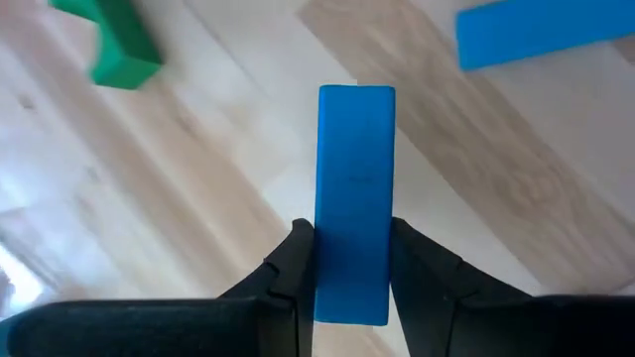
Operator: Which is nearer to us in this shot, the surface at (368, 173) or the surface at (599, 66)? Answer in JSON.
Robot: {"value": "surface at (368, 173)"}
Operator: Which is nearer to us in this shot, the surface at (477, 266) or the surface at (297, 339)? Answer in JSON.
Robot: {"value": "surface at (297, 339)"}
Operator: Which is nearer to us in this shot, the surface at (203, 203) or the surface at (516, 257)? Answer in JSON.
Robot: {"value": "surface at (516, 257)"}
